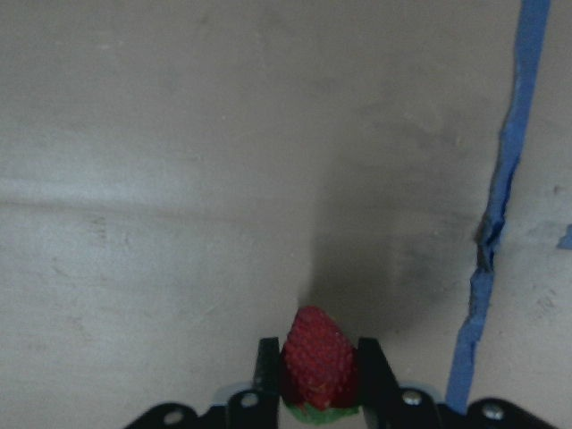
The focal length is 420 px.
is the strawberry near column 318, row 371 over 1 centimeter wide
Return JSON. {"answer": true}
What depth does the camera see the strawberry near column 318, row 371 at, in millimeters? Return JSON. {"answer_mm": 137}
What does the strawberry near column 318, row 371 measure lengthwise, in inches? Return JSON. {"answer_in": 1.5}
